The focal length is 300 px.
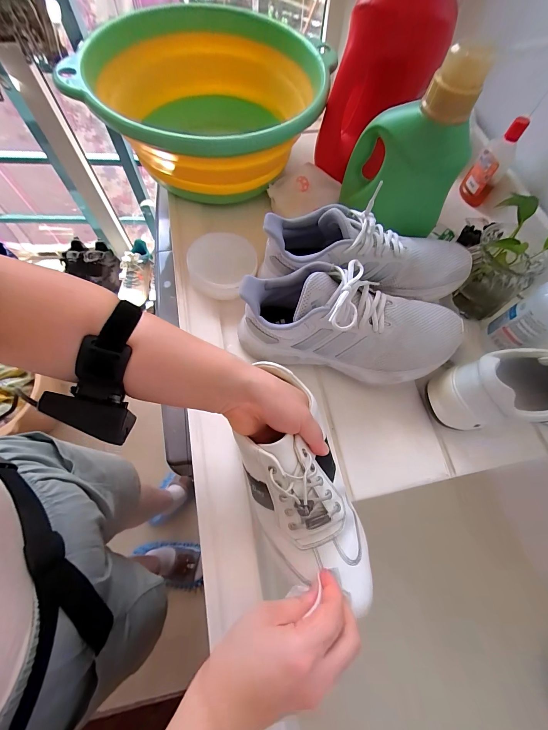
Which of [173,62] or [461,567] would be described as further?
[173,62]

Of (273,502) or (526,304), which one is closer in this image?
(273,502)

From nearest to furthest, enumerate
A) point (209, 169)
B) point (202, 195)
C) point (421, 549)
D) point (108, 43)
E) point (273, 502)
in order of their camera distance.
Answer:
point (273, 502)
point (209, 169)
point (202, 195)
point (421, 549)
point (108, 43)

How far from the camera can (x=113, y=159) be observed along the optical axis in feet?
3.854

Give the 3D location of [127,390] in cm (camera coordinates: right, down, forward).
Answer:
(-12.7, 2.2, 26.3)

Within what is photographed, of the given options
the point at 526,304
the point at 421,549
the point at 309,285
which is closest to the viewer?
the point at 309,285

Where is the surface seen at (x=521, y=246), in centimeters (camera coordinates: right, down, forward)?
(30.6, -14.7, 37.6)

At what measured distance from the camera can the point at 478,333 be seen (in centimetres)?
45.7

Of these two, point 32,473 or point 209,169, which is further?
point 209,169

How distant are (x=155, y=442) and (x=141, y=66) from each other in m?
1.370

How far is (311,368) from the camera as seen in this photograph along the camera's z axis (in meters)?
0.416

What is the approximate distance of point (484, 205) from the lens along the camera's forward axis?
0.584 m

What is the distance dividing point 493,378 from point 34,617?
497mm

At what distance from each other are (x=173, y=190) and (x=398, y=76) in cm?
37.1

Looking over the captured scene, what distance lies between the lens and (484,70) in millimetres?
304

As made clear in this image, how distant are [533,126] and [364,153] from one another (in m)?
0.434

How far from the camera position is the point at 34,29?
0.668m

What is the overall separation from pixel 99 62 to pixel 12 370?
1062 mm

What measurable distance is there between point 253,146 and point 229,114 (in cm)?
31.7

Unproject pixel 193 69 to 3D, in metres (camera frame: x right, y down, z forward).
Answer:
(-0.155, -0.571, 0.585)

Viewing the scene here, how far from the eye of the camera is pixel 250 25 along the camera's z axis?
536 mm

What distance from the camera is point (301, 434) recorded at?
0.964 ft

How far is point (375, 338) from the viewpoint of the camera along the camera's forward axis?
14.19 inches
